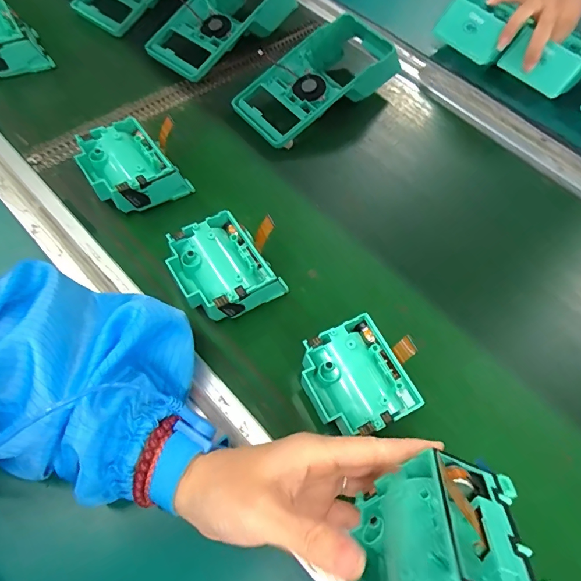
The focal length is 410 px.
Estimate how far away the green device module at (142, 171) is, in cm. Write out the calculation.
Edges: (76, 137), (194, 191)
Real size: about 11.7 cm
Size in the image = sqrt((194 - 76)^2 + (191 - 137)^2) = 130 px
Depth = focal length * real size / size in the image = 410 * 11.7 / 130 = 36.9 cm
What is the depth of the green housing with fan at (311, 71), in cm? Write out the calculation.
Edges: (257, 133), (380, 36)
Real size: about 17.2 cm
Size in the image = sqrt((380 - 257)^2 + (133 - 36)^2) = 157 px
Depth = focal length * real size / size in the image = 410 * 17.2 / 157 = 44.9 cm
